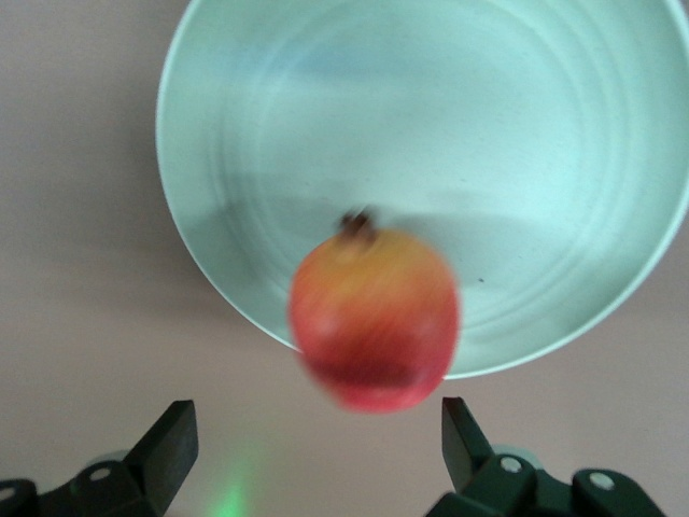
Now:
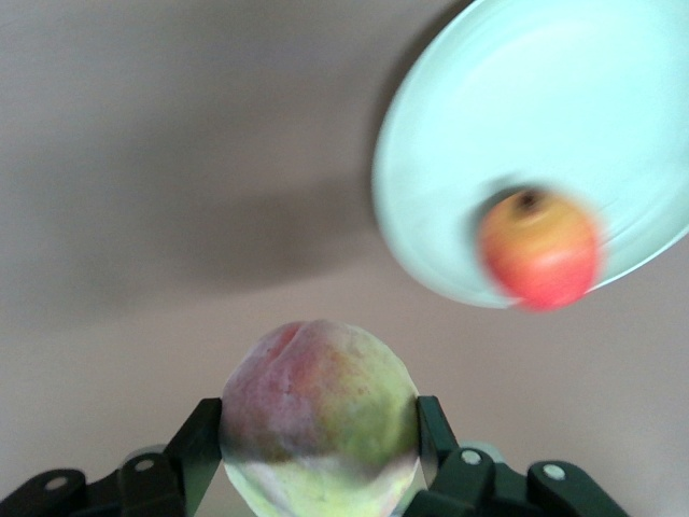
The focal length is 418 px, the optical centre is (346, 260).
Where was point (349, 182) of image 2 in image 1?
[146, 151]
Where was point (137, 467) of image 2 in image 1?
on the gripper
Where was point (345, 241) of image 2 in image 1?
[142, 226]
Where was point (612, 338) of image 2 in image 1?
hidden
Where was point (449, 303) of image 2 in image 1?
[268, 343]
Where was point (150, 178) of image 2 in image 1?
out of view
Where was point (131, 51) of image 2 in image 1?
out of view
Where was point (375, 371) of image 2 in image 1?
moved
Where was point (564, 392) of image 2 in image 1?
[401, 492]
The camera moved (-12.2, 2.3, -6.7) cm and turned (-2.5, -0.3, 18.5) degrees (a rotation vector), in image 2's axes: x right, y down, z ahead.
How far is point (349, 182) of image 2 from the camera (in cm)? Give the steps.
Same point in image 1: (146, 151)
Lens distortion: small
With the camera's turn undone = (146, 151) rotated by (2.5, 0.3, -18.5) degrees = (120, 202)
Parallax in x = 120 - 349 = -229 px
Pixels from centre = 120 - 346 = -226 px
Depth = (focal length * move right - pixels from centre * move ahead) / parallax = (418 * (-12.2) - (-226) * (-6.7)) / (-229) = (-5099.6 - 1514.2) / (-229) = -6613.8 / (-229) = 28.9 cm
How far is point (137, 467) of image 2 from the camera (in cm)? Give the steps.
Same point in image 1: it moves with the camera, so can't triangulate
Depth by eye ~ 10.7 cm
